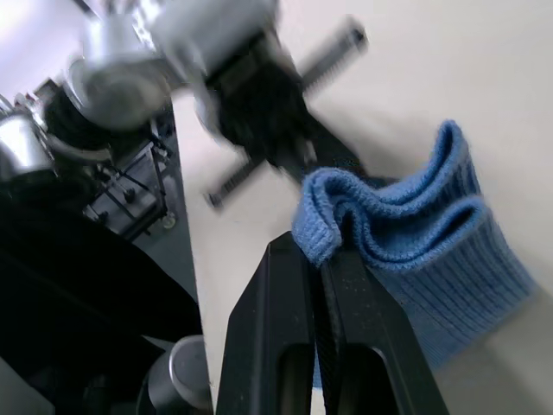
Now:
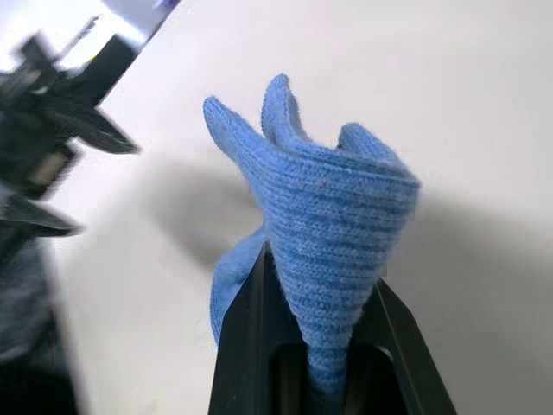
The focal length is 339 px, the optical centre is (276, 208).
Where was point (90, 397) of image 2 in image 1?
[201, 283]
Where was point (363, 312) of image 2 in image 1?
on the gripper
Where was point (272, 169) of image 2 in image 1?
moved
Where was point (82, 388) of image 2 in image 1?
[194, 273]
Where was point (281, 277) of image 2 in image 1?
on the gripper
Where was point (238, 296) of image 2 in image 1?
on the gripper
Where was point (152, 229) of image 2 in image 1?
hidden
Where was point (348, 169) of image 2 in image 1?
moved
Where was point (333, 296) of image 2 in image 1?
moved
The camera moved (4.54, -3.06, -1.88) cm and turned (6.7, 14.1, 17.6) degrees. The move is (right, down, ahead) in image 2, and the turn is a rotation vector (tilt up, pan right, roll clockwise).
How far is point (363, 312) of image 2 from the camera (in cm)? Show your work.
Same point in image 1: it moves with the camera, so can't triangulate
Depth ≈ 6.5 cm
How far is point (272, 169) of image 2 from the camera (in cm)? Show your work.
Same point in image 1: it moved, so can't triangulate
Depth ≈ 5.5 cm
